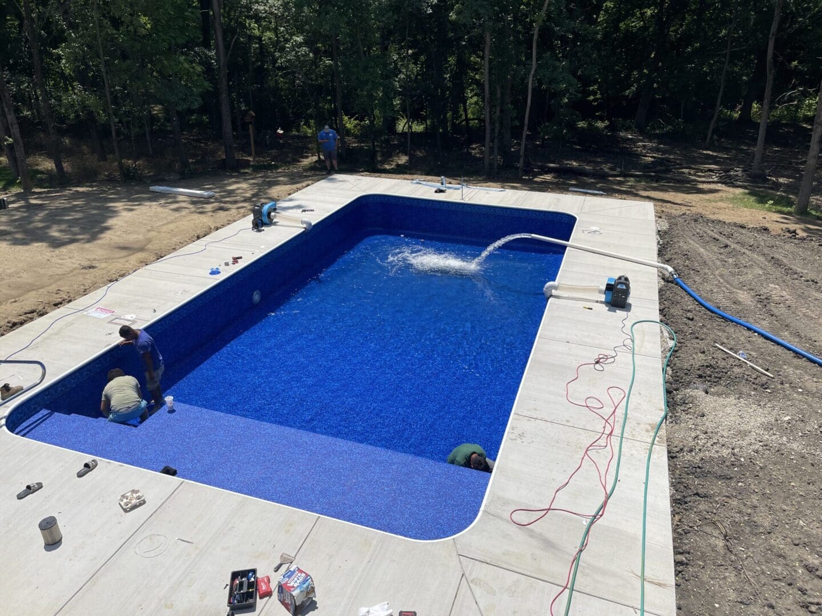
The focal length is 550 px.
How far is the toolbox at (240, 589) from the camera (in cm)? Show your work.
Endpoints: (242, 569), (242, 610)
True span ~ 31.2 cm
Apparent span = 610 - 569 = 41 px
Distance = focal length * true span / apparent span = 550 * 31.2 / 41 = 418.5 cm
